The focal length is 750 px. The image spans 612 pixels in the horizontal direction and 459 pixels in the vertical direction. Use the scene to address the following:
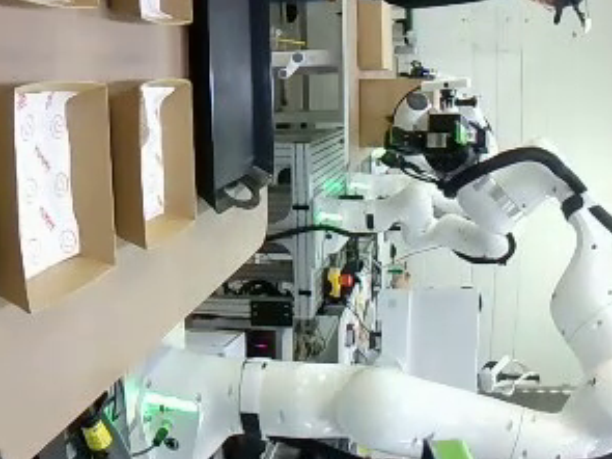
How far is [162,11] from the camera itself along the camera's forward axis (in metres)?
0.708

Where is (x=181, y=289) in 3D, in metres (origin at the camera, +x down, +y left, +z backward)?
(0.065, 0.134, -0.804)

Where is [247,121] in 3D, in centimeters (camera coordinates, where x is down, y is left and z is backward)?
(-14.8, 7.9, -102.0)

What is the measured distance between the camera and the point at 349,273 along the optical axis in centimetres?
291.3

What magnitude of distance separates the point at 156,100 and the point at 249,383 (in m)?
0.499

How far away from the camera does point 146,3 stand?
667 mm

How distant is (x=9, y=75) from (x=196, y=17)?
35.9cm

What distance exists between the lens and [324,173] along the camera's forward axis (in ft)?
9.412

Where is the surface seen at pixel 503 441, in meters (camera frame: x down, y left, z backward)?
(0.286, -0.270, -0.972)

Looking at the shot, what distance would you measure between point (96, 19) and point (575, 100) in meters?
4.358

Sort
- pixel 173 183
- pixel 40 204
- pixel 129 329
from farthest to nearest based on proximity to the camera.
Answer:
pixel 173 183, pixel 129 329, pixel 40 204

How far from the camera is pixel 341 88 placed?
2.666 m

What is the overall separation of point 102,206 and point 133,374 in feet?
1.721

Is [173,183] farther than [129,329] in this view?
Yes

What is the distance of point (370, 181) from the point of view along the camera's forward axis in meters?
2.993

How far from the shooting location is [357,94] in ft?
8.660

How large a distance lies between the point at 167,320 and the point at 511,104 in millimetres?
4168

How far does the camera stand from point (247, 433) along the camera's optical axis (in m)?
1.080

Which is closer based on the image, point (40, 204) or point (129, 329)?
point (40, 204)

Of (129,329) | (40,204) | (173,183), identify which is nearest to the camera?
(40,204)

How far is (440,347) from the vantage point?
2749 millimetres

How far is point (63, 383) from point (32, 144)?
18.5 centimetres
